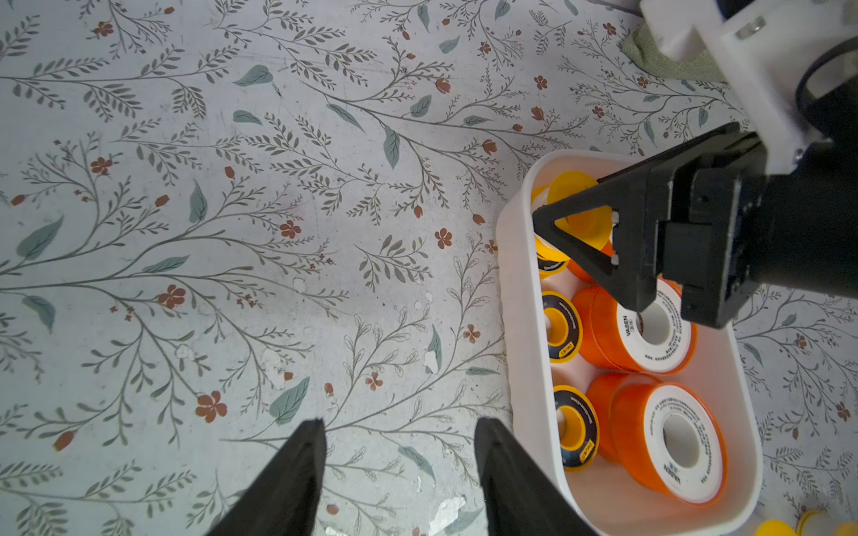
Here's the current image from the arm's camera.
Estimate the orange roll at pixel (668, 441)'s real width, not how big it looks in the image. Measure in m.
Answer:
I'd say 0.08 m.
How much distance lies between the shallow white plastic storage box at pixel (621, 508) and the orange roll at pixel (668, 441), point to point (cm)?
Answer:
About 6 cm, straight-line.
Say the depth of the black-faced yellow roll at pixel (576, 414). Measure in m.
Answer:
It's about 0.23 m away.
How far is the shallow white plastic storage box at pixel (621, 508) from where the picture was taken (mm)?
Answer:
About 204 mm.
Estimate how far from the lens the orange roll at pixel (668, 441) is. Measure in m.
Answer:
Somewhere near 0.22 m.
